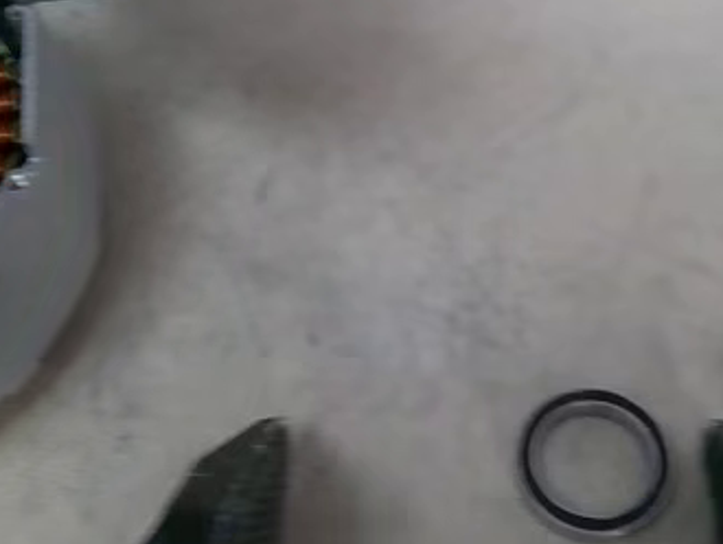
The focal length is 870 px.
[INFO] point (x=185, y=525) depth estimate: 8.1 cm
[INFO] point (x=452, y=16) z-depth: 15.7 cm
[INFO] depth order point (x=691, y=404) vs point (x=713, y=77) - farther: Point (x=713, y=77)
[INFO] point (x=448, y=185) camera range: 13.5 cm
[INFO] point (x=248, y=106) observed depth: 14.9 cm
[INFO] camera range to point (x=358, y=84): 15.0 cm
